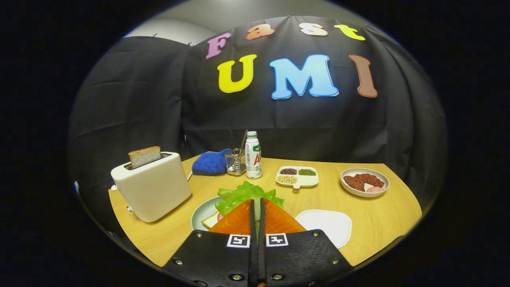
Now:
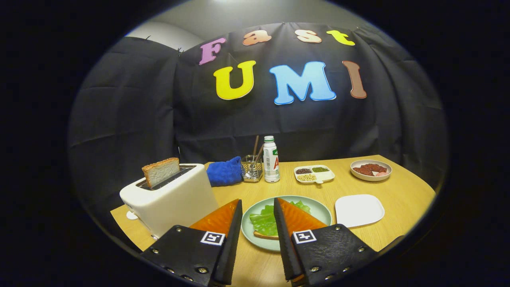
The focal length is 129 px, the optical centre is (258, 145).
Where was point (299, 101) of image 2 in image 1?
[296, 96]
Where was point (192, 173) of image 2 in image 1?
[164, 160]
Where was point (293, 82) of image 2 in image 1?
[293, 76]
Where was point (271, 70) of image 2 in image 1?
[271, 63]
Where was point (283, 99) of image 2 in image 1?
[281, 94]
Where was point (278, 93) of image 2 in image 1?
[276, 87]
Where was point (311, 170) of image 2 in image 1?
[297, 172]
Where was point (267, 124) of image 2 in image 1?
[264, 119]
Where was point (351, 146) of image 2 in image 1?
[354, 150]
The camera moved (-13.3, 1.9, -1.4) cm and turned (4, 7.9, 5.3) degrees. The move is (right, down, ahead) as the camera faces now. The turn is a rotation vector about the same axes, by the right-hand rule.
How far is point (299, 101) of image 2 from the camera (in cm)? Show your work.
Match in image 1: (296, 96)
Lens distortion: too large to triangulate
Depth by eye ≈ 64.2 cm
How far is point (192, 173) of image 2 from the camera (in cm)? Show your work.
Match in image 1: (164, 160)
Lens distortion: too large to triangulate
Depth by eye ≈ 23.3 cm
